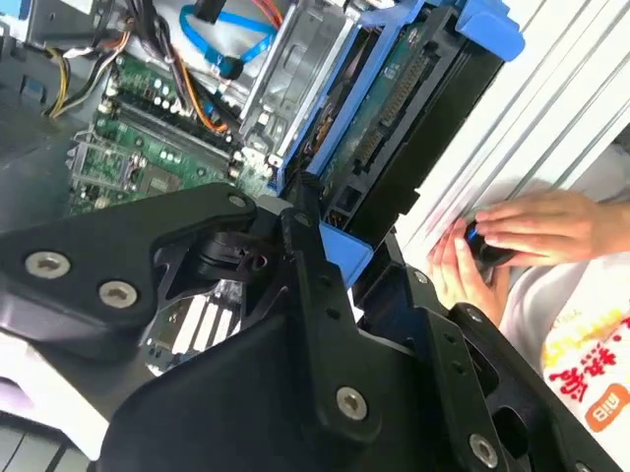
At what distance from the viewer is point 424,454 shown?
6.7 cm

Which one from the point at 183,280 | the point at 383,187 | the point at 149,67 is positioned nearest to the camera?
the point at 183,280

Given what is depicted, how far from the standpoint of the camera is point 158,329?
1.542 feet

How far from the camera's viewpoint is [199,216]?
97mm

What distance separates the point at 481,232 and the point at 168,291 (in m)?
0.438

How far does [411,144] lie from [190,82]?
0.303 m

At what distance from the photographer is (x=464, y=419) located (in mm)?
71

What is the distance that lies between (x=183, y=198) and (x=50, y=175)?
0.386 m

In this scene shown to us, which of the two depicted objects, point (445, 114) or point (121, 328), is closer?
point (121, 328)

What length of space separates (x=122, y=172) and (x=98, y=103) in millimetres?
77

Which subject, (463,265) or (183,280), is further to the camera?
(463,265)

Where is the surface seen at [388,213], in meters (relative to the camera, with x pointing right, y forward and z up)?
(0.025, 0.129, 0.007)

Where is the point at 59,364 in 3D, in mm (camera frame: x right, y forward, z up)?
(-40, 60, -20)

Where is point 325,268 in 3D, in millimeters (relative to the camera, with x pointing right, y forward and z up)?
(3, 95, -8)

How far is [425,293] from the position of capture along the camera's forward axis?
0.387 ft

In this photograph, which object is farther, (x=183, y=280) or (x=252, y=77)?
(x=252, y=77)

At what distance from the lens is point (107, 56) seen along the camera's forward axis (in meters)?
0.388

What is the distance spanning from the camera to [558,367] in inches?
25.36

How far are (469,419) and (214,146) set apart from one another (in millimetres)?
404

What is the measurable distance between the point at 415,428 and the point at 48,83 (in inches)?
19.56

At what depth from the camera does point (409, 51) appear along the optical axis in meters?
0.120

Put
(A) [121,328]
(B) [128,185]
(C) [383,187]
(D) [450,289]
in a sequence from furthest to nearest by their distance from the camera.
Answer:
(D) [450,289], (B) [128,185], (C) [383,187], (A) [121,328]

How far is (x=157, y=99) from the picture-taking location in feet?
1.330
